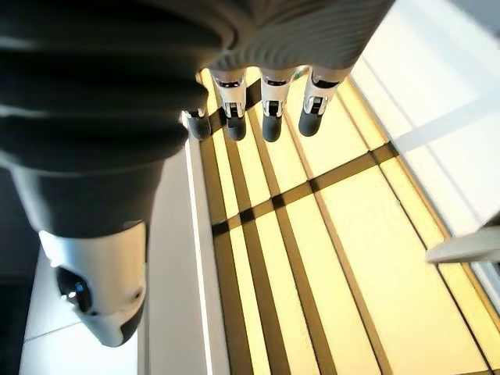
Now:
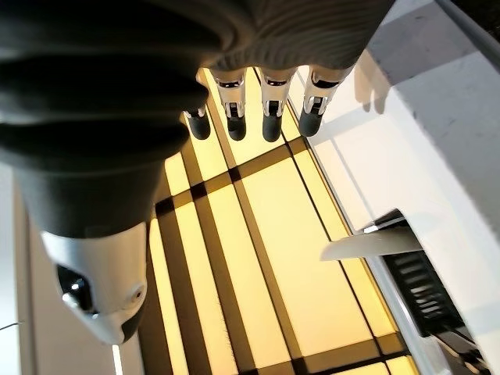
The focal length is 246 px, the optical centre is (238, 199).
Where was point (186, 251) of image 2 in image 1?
[267, 259]
